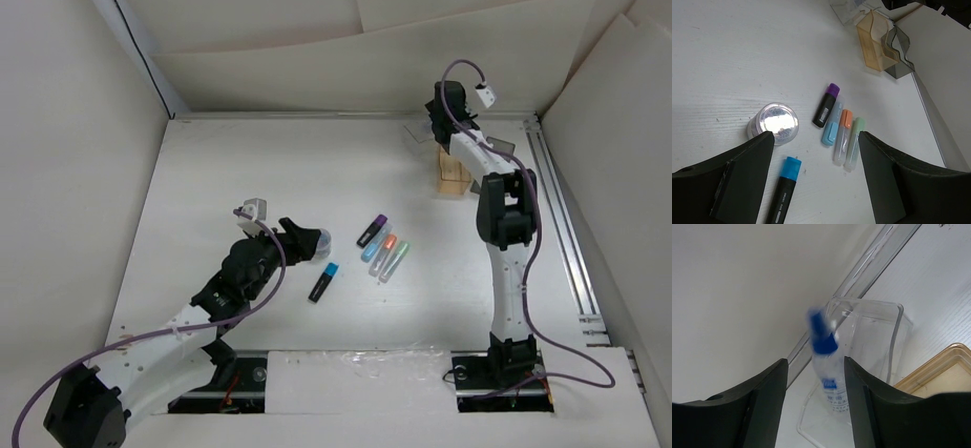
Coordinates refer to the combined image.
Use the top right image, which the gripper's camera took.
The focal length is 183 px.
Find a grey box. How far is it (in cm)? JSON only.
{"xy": [900, 58], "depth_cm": 54.8}
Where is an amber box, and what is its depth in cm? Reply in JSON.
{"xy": [875, 46], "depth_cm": 54.7}
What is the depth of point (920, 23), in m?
0.77
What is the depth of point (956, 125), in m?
0.68
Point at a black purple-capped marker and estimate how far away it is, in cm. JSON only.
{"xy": [826, 105], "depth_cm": 36.3}
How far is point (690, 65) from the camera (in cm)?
25.1
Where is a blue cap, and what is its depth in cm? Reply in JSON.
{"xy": [792, 169], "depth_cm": 27.4}
